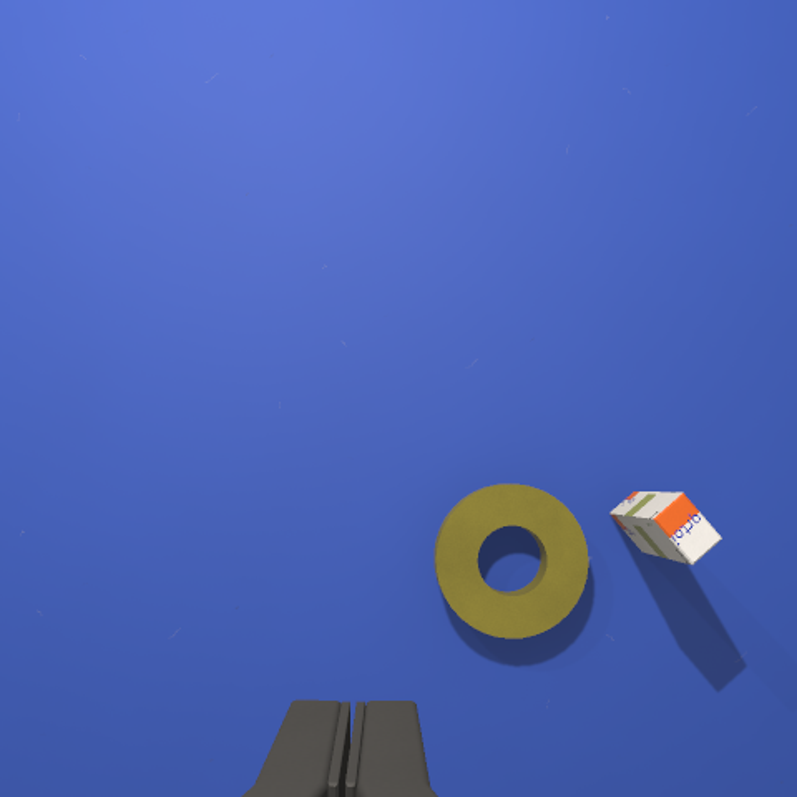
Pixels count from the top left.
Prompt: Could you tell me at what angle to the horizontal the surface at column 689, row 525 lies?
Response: approx. 0 deg

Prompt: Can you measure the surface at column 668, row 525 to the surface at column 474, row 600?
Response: approx. 10.1 cm

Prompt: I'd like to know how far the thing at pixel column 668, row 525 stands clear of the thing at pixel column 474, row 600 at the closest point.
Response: approx. 1.8 cm

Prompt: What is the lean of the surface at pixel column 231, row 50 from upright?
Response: approx. 90 deg

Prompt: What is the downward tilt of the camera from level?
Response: approx. 85 deg

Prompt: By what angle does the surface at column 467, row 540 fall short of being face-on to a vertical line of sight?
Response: approx. 0 deg

